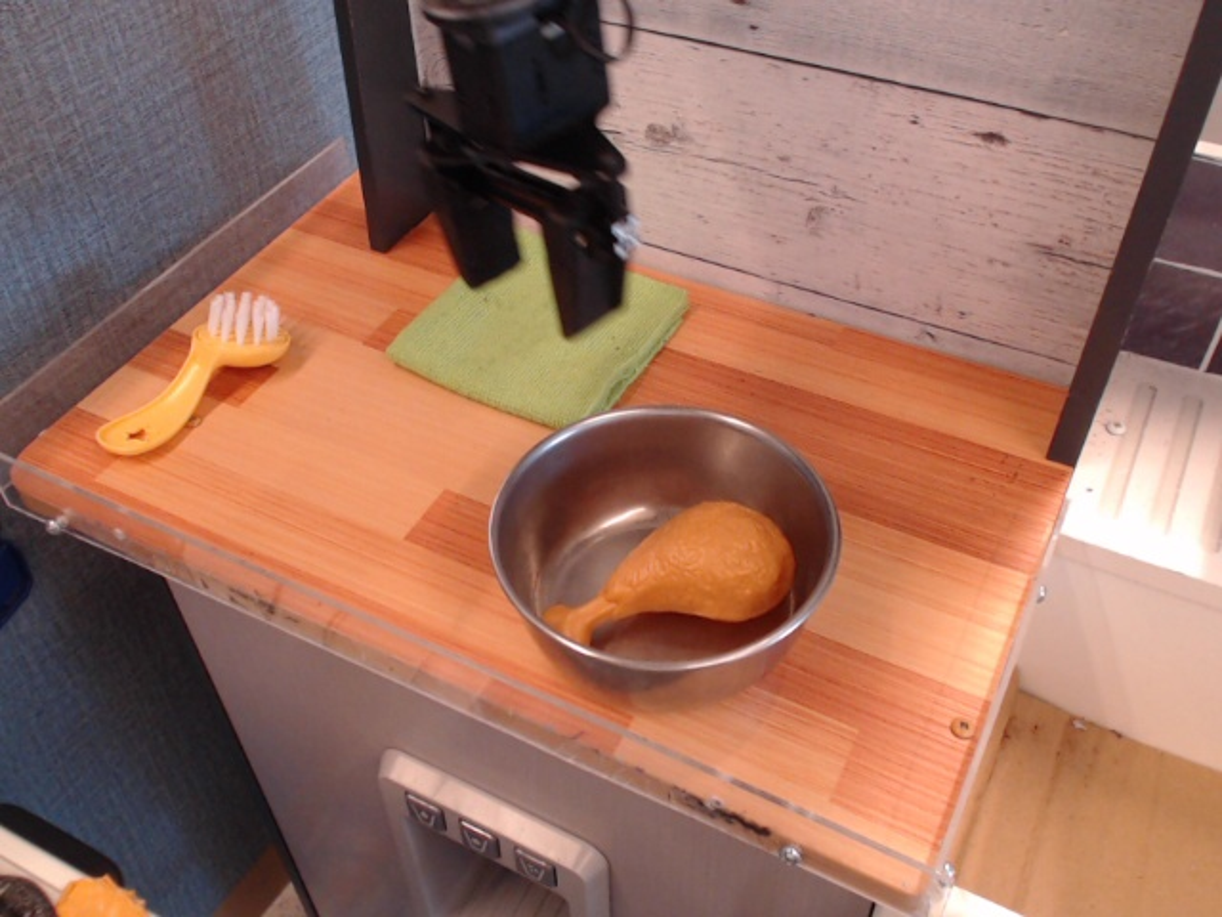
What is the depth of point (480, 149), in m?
0.384
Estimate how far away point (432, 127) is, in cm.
42.1
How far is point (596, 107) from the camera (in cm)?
39.3
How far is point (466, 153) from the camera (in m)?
0.419
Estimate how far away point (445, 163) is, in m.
0.414
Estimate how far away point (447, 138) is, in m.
0.414
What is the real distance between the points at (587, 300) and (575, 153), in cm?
5.5
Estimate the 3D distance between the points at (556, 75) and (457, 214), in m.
0.070
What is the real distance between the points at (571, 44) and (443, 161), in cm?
6.7
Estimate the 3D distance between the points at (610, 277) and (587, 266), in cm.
2.5
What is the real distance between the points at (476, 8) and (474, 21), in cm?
0.7
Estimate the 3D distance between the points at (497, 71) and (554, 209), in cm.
4.5
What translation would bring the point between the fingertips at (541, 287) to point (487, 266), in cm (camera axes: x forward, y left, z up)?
1.2, 2.1, 1.0
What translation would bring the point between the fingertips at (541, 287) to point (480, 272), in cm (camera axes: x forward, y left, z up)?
1.1, 2.4, 0.7
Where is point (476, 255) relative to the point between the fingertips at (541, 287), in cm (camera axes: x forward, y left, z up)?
0.6, 2.5, 1.3
